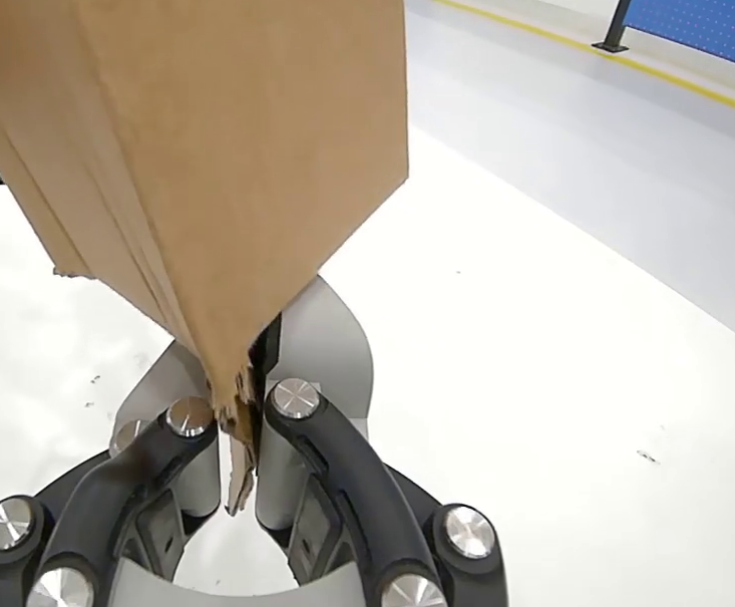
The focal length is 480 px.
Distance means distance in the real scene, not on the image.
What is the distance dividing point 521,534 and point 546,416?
80 mm

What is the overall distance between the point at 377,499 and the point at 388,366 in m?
0.275

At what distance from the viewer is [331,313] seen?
10.5cm

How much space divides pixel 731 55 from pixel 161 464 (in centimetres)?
298.9

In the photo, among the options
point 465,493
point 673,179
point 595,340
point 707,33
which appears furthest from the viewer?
point 707,33

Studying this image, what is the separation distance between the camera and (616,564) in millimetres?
279

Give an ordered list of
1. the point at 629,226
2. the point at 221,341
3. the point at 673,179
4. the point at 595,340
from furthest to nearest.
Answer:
the point at 673,179 > the point at 629,226 > the point at 595,340 > the point at 221,341

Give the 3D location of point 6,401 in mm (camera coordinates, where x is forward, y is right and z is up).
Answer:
(287, -249, -72)

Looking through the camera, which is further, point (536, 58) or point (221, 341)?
point (536, 58)

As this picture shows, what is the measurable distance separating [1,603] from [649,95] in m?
2.742

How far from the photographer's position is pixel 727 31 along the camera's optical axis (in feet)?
7.561

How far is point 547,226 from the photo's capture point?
18.78 inches

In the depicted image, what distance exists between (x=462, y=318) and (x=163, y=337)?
0.228 metres

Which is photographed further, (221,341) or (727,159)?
(727,159)

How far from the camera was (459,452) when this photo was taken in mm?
312

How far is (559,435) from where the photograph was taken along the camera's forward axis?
0.328m

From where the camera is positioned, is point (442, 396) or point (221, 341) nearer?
point (221, 341)

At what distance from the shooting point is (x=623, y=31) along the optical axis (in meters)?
2.619

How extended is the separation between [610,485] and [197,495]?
289 mm

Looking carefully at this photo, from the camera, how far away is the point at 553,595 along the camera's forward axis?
10.39 inches

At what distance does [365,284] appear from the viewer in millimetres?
404

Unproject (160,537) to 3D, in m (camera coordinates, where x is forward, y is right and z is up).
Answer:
(0.076, -0.035, -0.040)

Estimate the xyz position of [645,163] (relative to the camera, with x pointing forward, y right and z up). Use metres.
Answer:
(1.894, 0.963, 0.483)
